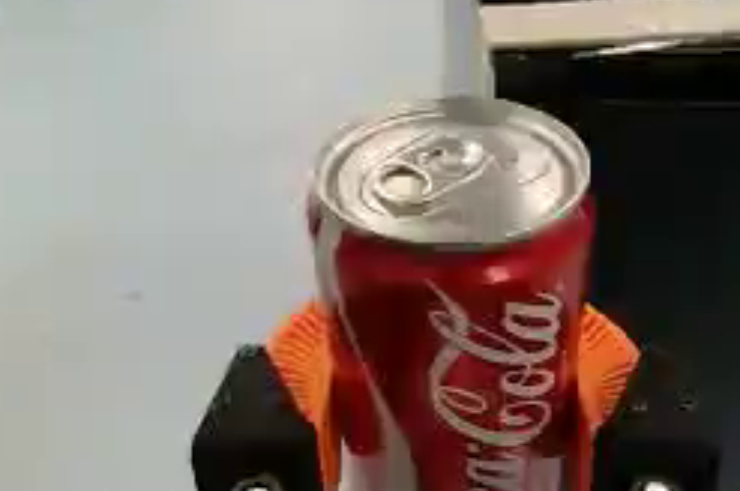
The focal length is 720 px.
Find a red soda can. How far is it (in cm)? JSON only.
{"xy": [465, 393], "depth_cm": 15.5}
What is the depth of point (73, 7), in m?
2.182
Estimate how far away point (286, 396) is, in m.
0.152
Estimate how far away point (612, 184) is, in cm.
44.5
